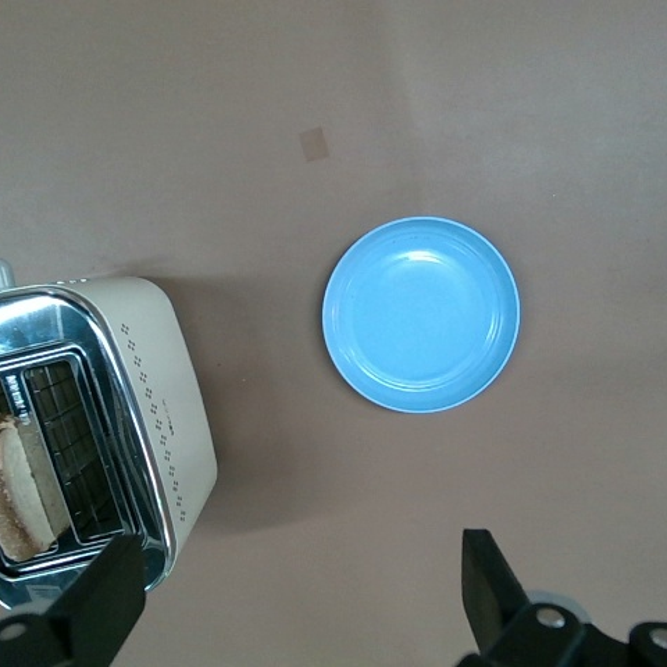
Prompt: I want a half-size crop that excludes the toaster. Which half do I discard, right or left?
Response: Left

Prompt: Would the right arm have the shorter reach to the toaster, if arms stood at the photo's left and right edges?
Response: No

